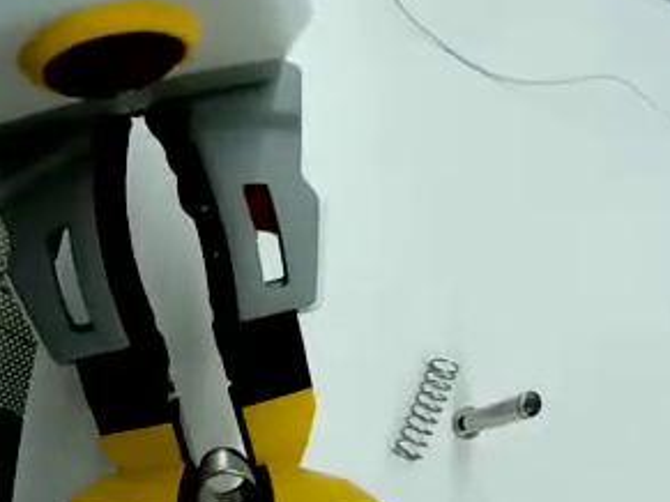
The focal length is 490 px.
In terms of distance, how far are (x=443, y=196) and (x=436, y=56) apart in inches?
5.44

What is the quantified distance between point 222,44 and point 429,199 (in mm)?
228

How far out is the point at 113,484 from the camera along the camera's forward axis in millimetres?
83

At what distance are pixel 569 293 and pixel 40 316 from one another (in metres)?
0.293

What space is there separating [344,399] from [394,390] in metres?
0.027

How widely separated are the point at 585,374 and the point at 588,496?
7.4cm

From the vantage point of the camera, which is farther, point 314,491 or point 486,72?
point 486,72

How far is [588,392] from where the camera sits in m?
0.262

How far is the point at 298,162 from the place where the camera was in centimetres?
11.9

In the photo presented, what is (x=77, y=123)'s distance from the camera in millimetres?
98

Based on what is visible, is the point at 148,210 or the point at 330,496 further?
the point at 148,210

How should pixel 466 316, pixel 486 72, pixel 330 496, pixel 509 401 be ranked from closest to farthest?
1. pixel 330 496
2. pixel 509 401
3. pixel 466 316
4. pixel 486 72

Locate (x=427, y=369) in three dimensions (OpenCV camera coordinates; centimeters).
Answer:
(4.9, 6.1, 24.4)

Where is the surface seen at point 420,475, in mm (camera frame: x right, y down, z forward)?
(46, 109, 219)

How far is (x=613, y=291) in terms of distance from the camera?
0.300 metres

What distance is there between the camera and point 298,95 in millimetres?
116

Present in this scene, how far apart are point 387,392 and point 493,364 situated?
0.065m

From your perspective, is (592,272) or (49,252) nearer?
(49,252)

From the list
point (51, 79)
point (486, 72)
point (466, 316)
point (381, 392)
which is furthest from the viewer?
point (486, 72)

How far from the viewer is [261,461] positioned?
0.125 metres

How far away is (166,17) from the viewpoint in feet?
0.189

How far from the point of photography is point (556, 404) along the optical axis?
9.97 inches

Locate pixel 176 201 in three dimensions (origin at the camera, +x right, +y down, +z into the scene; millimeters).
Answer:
(-86, -27, 253)
